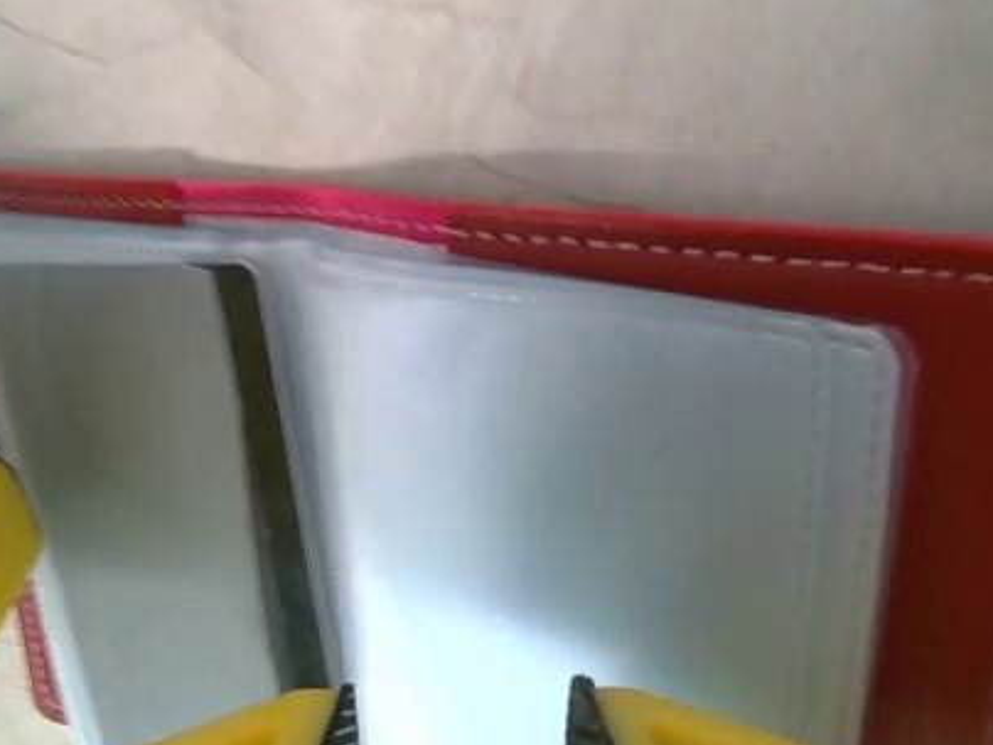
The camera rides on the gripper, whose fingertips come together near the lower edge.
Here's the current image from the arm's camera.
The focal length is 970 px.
In the plane perpendicular to the gripper's axis, the tool must move to align with the red cover located at x=974, y=470 by 45 millimetres right and 27 millimetres up.
Horizontally, the pale sleeve located at x=581, y=495 is offset from the gripper to the right.
Along where the gripper points, the separation between its tips and the pale sleeve located at x=581, y=495 is 18 millimetres.
